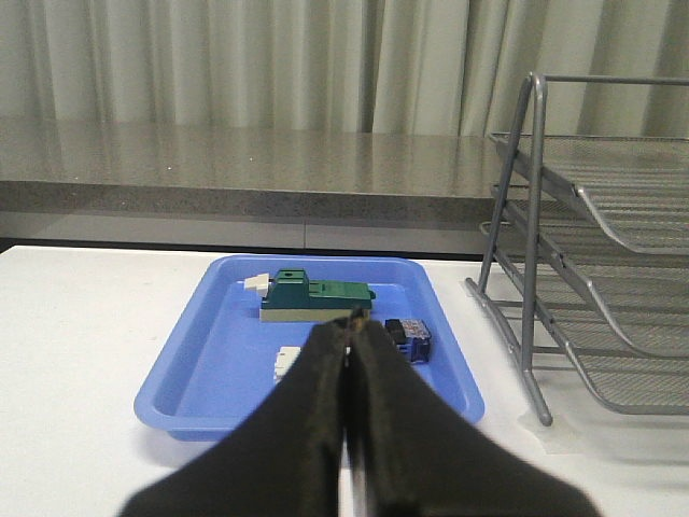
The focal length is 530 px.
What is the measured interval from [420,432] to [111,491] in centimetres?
35.7

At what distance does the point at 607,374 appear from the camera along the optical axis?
1.563 feet

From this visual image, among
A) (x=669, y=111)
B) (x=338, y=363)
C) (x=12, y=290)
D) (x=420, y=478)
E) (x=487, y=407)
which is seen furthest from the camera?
(x=669, y=111)

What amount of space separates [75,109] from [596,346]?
1.25 metres

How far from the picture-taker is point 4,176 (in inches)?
29.73

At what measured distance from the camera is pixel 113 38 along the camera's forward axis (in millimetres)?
1230

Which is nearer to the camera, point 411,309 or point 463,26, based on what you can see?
point 411,309

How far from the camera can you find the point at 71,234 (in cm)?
76.6

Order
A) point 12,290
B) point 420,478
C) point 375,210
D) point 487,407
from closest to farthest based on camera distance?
1. point 420,478
2. point 487,407
3. point 12,290
4. point 375,210

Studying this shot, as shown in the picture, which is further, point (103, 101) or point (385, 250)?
point (103, 101)

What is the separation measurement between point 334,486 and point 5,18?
148.7 centimetres

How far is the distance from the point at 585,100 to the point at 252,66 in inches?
31.36

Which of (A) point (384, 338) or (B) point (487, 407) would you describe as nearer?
(A) point (384, 338)

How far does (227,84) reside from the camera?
127.9cm

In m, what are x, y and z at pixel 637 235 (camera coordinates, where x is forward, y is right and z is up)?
(0.396, 0.218, 0.000)

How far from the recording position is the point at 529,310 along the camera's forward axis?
1.518ft

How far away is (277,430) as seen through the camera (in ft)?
0.25

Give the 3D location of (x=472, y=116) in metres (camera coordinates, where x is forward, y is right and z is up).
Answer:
(1.277, 0.306, 0.284)

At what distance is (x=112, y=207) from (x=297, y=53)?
0.66m

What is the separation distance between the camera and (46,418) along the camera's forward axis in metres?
0.42

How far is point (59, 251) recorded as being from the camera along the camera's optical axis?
0.75 metres

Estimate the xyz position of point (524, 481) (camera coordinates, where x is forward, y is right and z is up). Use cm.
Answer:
(6.2, 2.1, -2.9)

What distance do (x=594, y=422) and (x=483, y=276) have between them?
22.2cm
